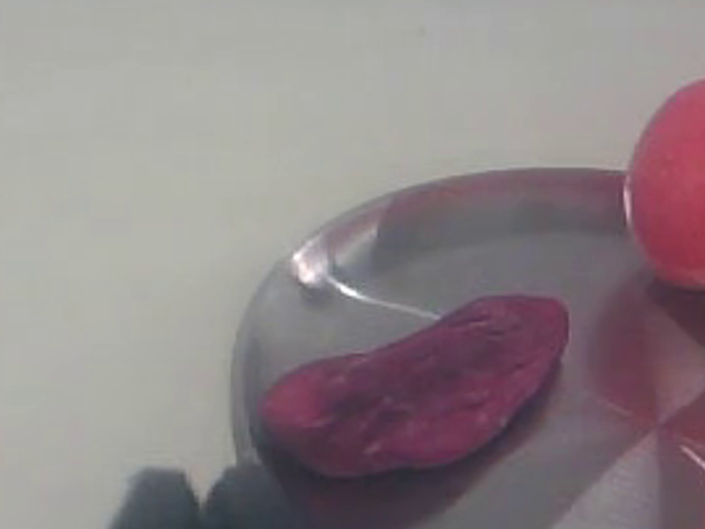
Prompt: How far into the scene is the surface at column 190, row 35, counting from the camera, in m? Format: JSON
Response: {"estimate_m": 0.620}

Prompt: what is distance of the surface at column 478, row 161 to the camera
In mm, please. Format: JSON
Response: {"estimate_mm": 542}

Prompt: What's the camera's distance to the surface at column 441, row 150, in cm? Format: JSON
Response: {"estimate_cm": 54.7}

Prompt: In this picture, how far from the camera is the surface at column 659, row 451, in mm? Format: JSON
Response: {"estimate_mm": 384}

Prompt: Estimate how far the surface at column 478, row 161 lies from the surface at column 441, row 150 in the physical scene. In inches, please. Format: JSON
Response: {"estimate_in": 0.6}

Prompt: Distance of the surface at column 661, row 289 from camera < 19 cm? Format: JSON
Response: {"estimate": false}

